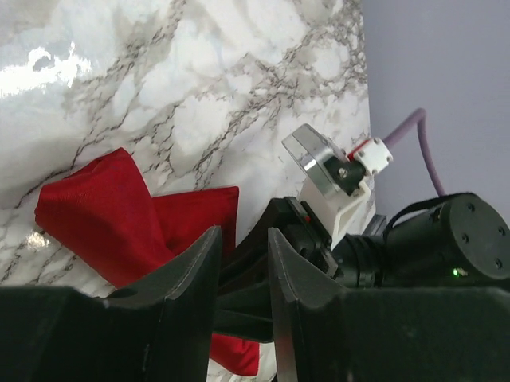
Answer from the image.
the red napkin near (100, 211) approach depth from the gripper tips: 23 millimeters
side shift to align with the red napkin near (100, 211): left by 82 millimeters
